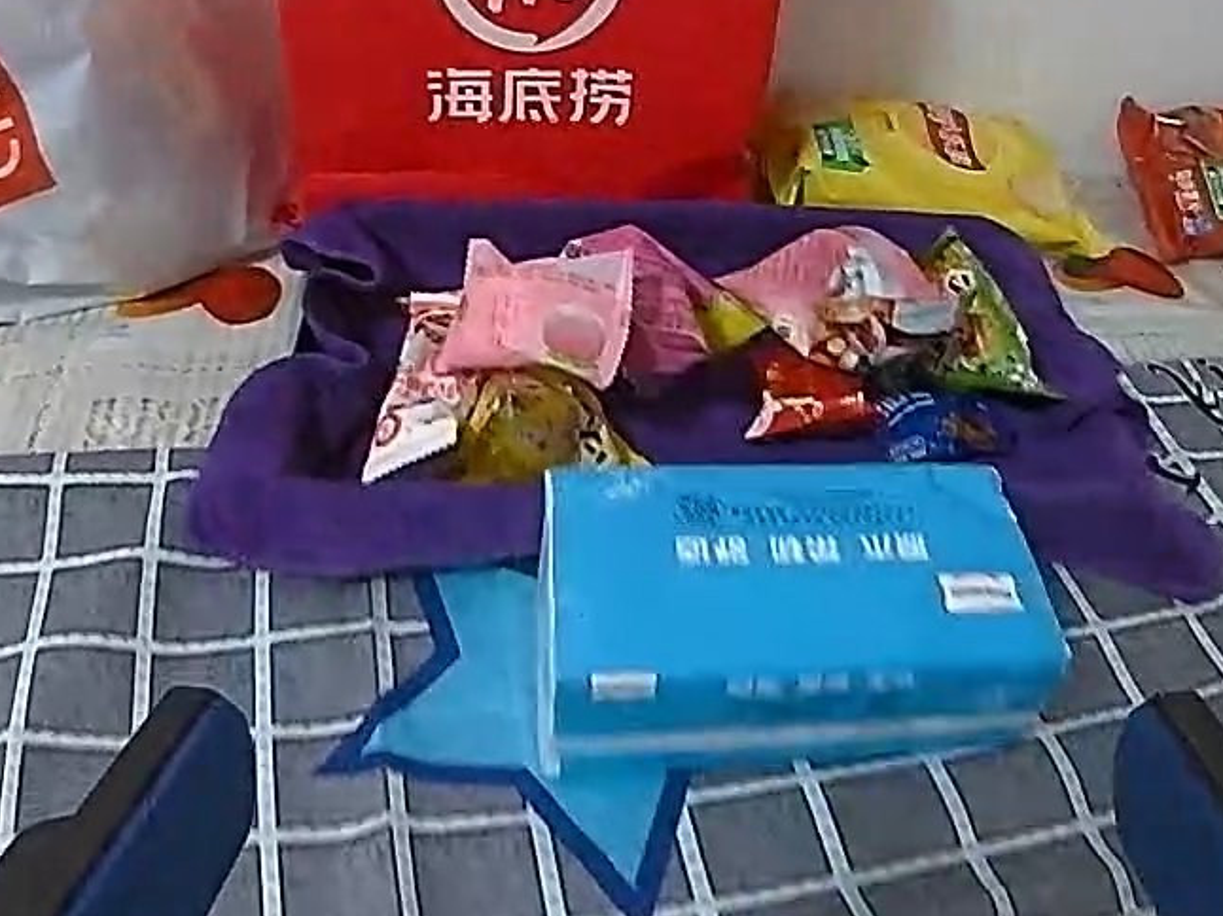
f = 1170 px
After exchanging the two side halves of this picture, would the right half contain the part of the purple towel located at (279, 500)?
yes
If the robot shifts sideways to the camera's right, does it go toward or away from the blue tissue pack?
toward
If the image were mistakenly rotated 180 degrees, which side of centre would the blue tissue pack land on, left or right?
left
